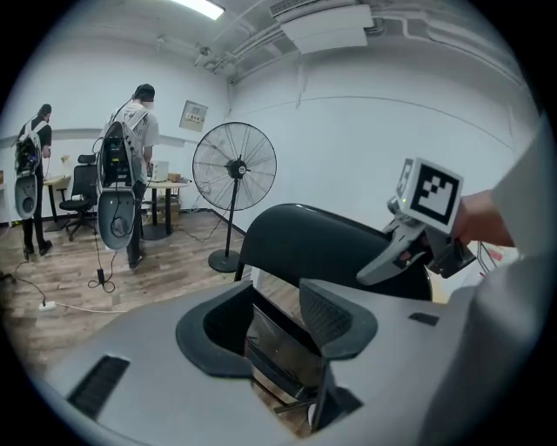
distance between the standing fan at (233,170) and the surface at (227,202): 0.32m
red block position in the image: can't see any red block
